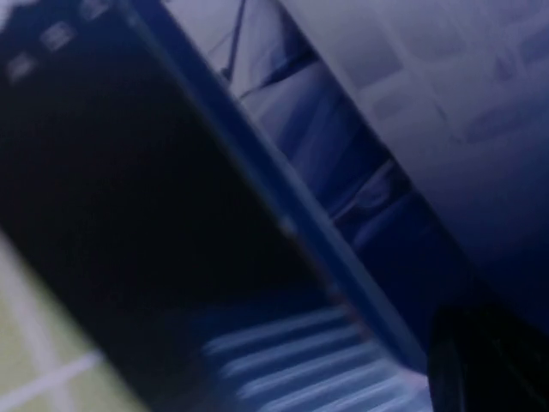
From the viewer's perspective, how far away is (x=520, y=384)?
79 mm

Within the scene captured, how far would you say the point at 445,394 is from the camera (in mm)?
103

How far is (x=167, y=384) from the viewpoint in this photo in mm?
132

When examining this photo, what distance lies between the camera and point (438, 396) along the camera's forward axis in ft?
0.36

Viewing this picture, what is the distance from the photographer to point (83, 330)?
12.9 cm
